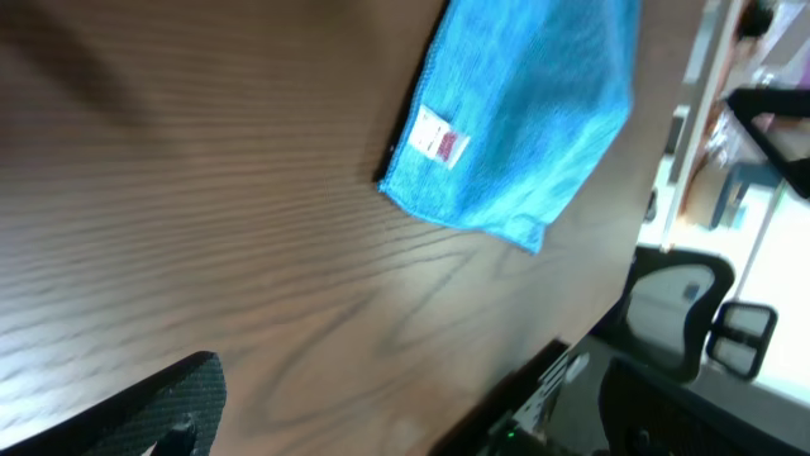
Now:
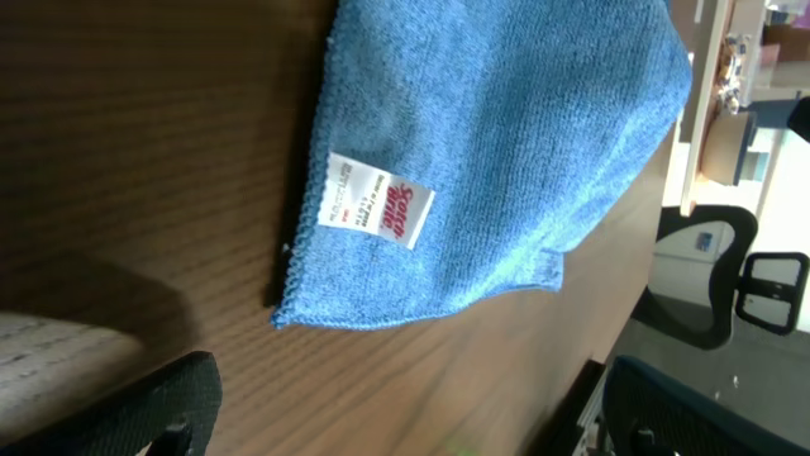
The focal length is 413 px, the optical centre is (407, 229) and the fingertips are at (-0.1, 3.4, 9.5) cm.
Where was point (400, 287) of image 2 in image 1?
[437, 198]
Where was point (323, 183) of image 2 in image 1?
[414, 119]
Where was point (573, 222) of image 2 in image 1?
[550, 197]
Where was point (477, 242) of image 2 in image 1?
[485, 184]
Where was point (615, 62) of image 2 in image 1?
[585, 87]
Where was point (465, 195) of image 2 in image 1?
[483, 154]
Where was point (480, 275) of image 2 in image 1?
[484, 205]
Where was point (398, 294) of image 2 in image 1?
[435, 202]
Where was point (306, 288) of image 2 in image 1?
[396, 174]
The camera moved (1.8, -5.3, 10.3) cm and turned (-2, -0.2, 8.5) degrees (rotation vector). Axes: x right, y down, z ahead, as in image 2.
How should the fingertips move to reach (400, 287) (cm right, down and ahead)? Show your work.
Match in image 1: (437, 198)
Lens distortion: small
Without the rotation = (437, 198) rotated by (2, 0.2, -8.5) degrees = (433, 179)
Disparity in y = 179 − 287 = -108 px
Pixels from centre = 179 − 229 = -50 px
Depth = (focal length × move down − pixels from centre × move ahead) / disparity = (413 × (-5.3) − (-50) × 10.3) / (-108) = (-2188.9 − (-515)) / (-108) = -1673.9 / (-108) = 15.5 cm
Right of the camera = (x − centre x) × depth / focal length = (400 − 407) × 15.5 / 413 = -0.3 cm
Down from the camera = (y − centre y) × depth / focal length = (287 − 229) × 15.5 / 413 = 2.2 cm
Offset = (right, down, depth) − fingertips = (-0.3, 2.2, 15.5) − (-0.1, 3.4, 9.5) = (-0.2, -1.2, 6.0) cm
Between the fingers? no
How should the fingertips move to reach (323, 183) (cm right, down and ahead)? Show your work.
Match in image 1: (414, 119)
Lens distortion: small
Without the rotation = (414, 119) rotated by (2, 0.2, -8.5) degrees = (398, 104)
Disparity in y = 104 − 183 = -79 px
Pixels from centre = 104 − 229 = -125 px
Depth = (focal length × move down − pixels from centre × move ahead) / disparity = (413 × (-5.3) − (-125) × 10.3) / (-79) = (-2188.9 − (-1287.5)) / (-79) = -901.4 / (-79) = 11.4 cm
Right of the camera = (x − centre x) × depth / focal length = (323 − 407) × 11.4 / 413 = -2.3 cm
Down from the camera = (y − centre y) × depth / focal length = (183 − 229) × 11.4 / 413 = -1.3 cm
Offset = (right, down, depth) − fingertips = (-2.3, -1.3, 11.4) − (-0.1, 3.4, 9.5) = (-2.2, -4.7, 1.9) cm
Between the fingers? no
